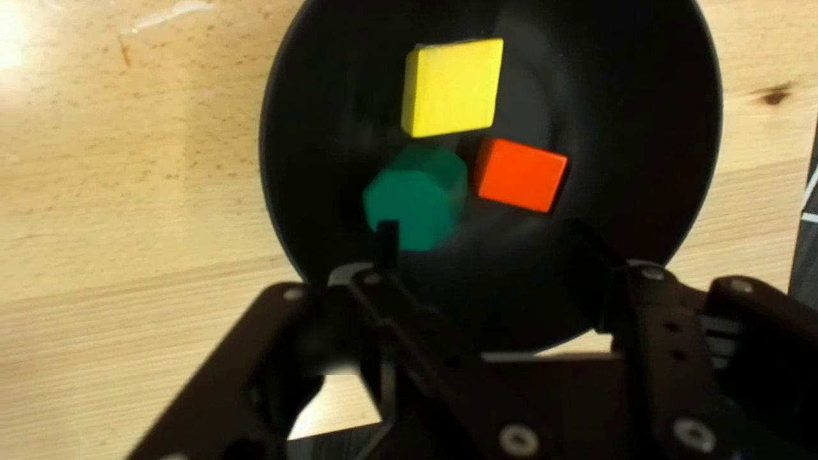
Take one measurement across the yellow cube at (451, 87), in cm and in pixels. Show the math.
Actual size ≈ 3.4 cm
Opposite edges: (447, 43), (457, 133)
Size in pixels = sqrt((457 - 447)^2 + (133 - 43)^2) = 91 px
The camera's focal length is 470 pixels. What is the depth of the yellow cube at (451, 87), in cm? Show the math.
Distance from the camera = focal length * actual size / size in pixels = 470 * 3.4 / 91 = 17.6 cm
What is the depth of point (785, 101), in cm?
24.4
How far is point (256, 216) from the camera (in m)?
0.23
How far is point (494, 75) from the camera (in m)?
0.18
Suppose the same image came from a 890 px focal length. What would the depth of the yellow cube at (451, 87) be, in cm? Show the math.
Distance from the camera = focal length * actual size / size in pixels = 890 * 3.4 / 91 = 33.3 cm
